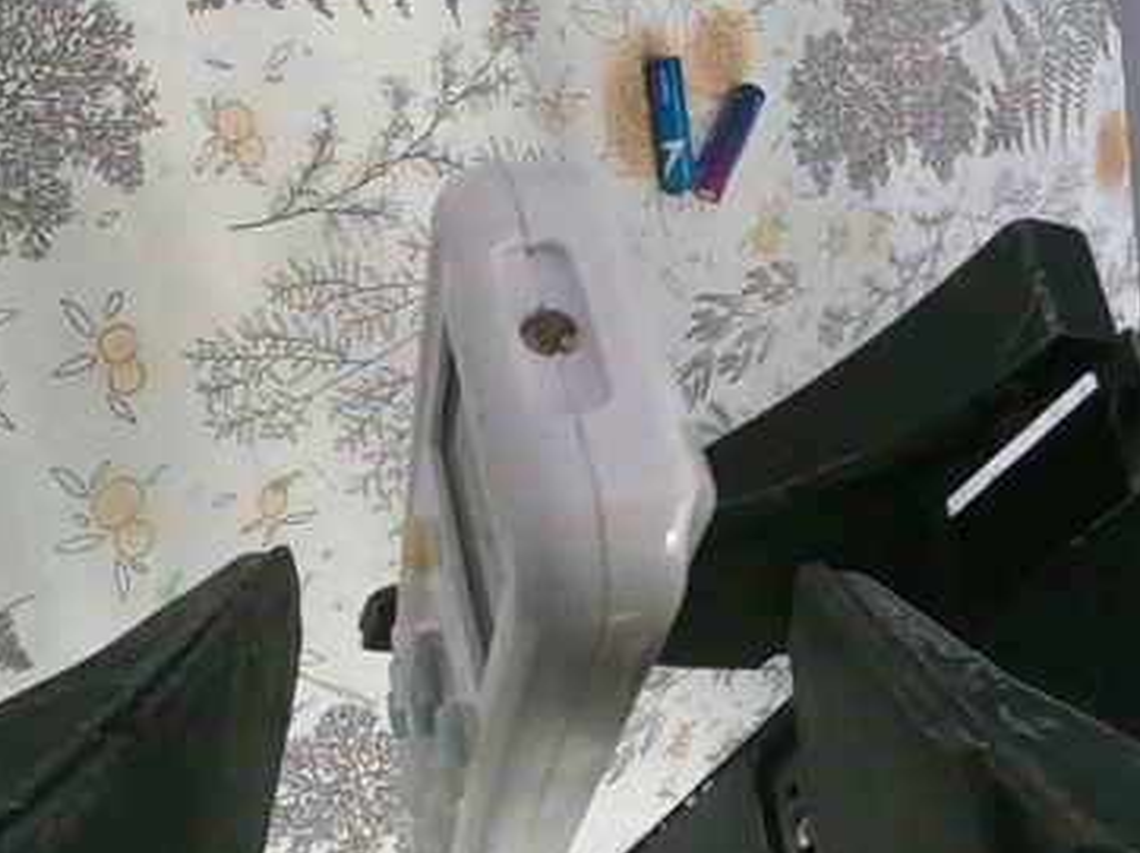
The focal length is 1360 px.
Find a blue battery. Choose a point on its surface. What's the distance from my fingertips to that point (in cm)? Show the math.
Where the fingertips would meet: at (551, 600), depth ≈ 14.9 cm
Blue battery: at (671, 131), depth ≈ 43.4 cm
Forward = object depth - fingertip depth = 43.4 - 14.9 = 28.5 cm
Right of the fingertips ≈ 3.4 cm
Down from the fingertips ≈ -11.4 cm
Straight-line distance = sqrt(forward^2 + right^2 + down^2) = sqrt(28.5^2 + 3.4^2 + (-11.4)^2) = 30.9 cm
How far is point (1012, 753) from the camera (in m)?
0.091
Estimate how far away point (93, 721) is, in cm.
9.6
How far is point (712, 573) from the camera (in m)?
0.210
